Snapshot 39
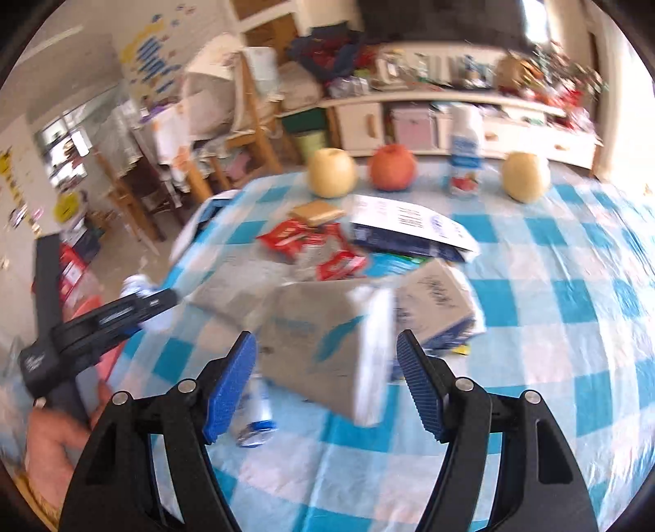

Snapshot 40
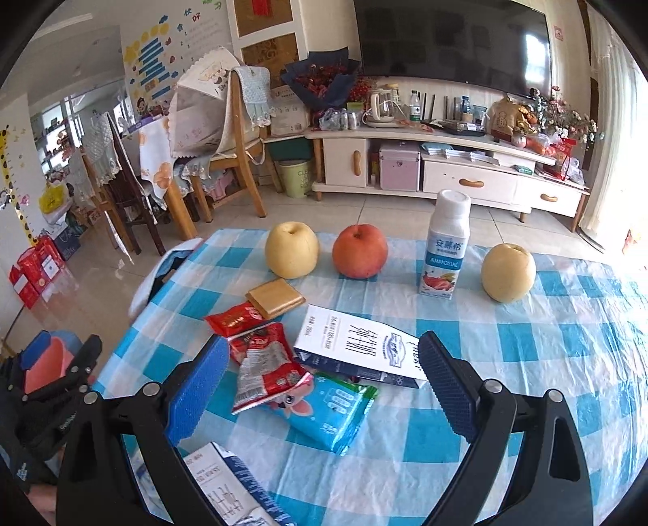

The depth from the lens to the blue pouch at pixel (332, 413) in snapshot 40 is 7.8 inches.
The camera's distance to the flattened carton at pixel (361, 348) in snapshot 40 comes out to 8.6 inches.
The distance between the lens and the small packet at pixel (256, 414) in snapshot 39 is 6.4 inches.
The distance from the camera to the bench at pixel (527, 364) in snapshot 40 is 8.1 inches.
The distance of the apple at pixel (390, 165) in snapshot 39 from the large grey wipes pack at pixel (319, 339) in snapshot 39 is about 11.1 inches.
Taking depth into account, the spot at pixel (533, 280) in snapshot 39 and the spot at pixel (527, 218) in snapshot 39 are 4.6 inches apart.
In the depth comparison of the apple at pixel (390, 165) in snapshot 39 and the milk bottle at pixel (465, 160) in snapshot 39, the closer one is the milk bottle.
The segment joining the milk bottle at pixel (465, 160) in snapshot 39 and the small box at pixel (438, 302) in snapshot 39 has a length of 9.6 inches.
